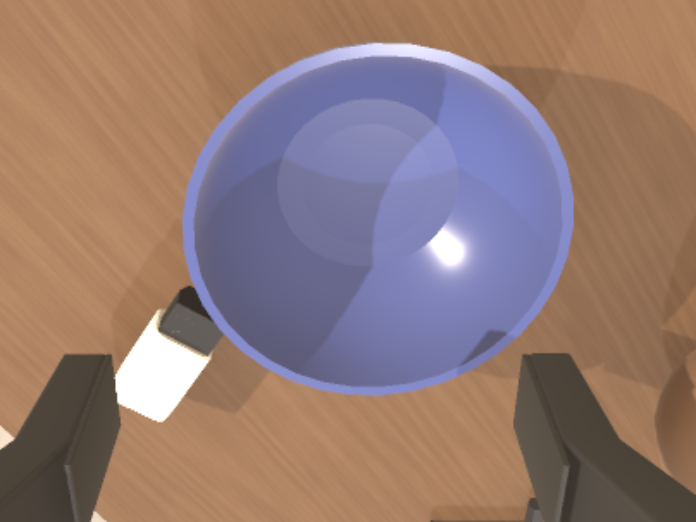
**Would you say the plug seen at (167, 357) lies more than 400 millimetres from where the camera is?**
No.

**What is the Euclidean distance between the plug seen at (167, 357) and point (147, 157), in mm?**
Approximately 63 millimetres.

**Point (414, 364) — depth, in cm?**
Point (414, 364) sits about 26.0 centimetres away.

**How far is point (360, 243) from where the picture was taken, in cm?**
About 27.2 centimetres.

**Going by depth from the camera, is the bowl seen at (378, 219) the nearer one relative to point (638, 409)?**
Yes.

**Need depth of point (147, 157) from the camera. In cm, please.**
25.8 centimetres, roughly.

